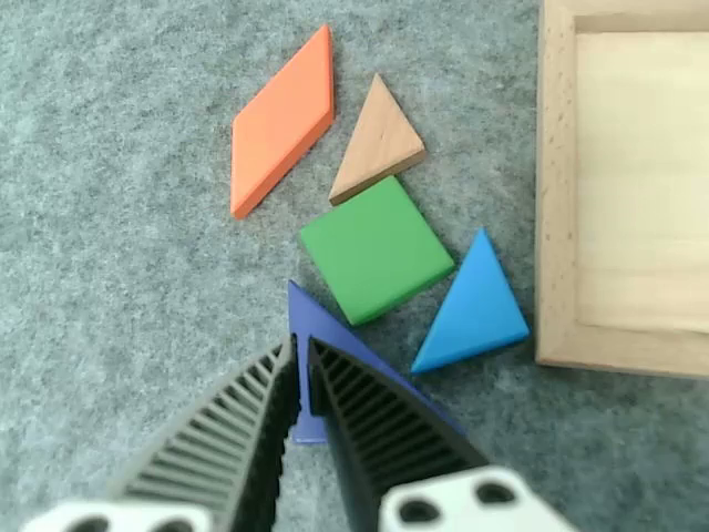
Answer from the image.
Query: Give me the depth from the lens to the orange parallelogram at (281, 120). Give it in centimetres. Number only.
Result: 17.1
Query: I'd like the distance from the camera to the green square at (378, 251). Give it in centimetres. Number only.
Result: 14.9
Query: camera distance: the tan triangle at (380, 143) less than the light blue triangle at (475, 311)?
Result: no
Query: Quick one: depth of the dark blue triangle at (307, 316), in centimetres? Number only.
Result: 14.2
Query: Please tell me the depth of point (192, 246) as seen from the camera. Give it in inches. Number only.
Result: 6.7
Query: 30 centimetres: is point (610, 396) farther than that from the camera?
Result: no
